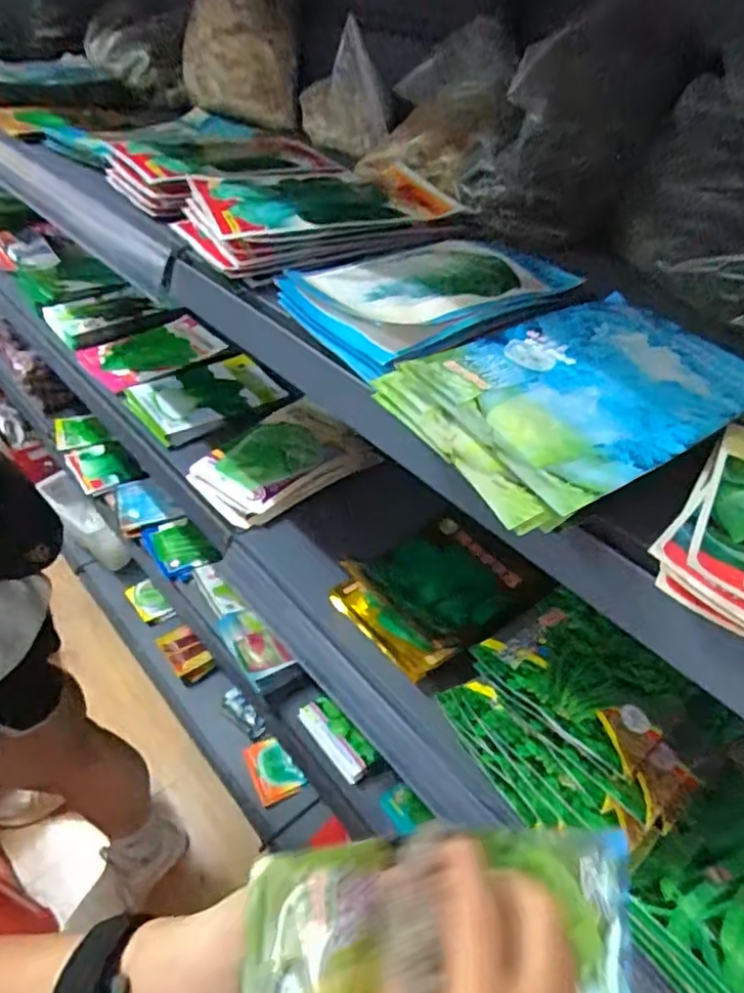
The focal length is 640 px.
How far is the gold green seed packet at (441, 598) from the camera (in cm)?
63.7
